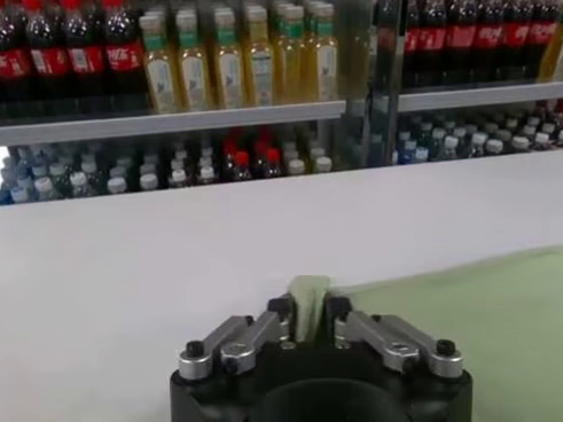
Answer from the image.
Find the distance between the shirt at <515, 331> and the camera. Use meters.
0.236 meters
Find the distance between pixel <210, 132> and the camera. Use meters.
1.069 meters
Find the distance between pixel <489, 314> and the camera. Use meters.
0.252 meters
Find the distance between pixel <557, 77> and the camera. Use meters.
0.964 meters
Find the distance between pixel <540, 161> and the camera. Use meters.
0.407 meters
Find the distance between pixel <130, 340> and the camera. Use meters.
0.217 meters
